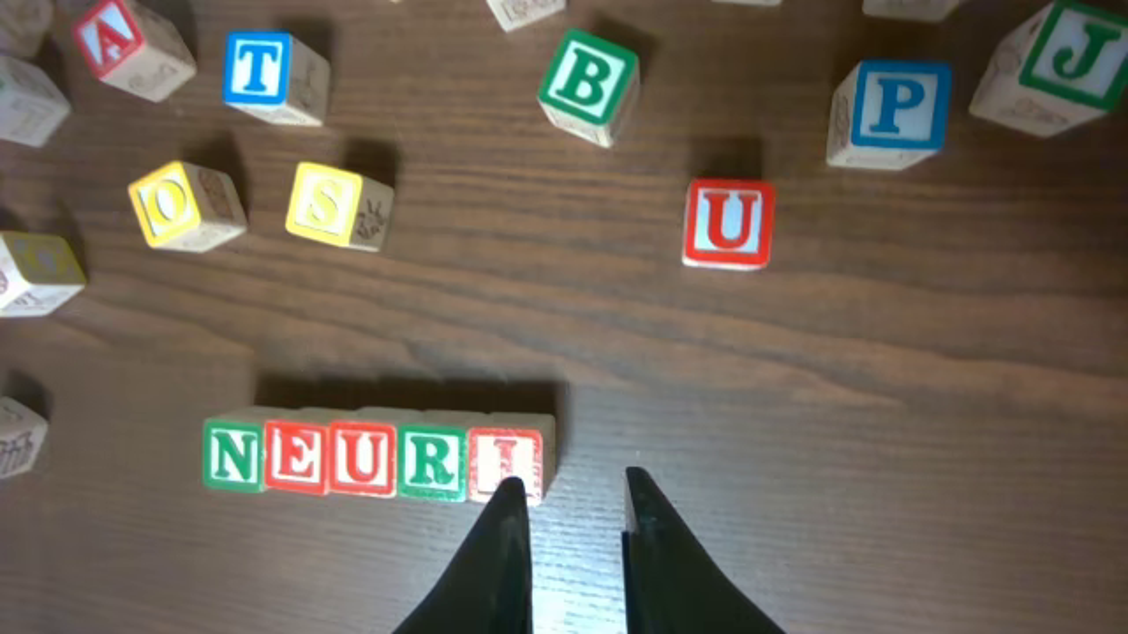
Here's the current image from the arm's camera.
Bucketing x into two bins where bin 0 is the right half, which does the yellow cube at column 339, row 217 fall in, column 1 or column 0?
column 1

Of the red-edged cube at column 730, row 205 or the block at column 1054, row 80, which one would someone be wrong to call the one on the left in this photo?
the block

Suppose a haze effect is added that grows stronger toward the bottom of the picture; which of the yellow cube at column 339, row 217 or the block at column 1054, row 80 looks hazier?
the yellow cube

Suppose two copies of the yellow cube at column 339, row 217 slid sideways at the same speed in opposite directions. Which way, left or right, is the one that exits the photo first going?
left

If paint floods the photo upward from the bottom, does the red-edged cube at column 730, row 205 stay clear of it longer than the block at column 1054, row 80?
no

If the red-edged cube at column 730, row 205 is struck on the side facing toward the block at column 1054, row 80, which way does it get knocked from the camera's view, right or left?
left

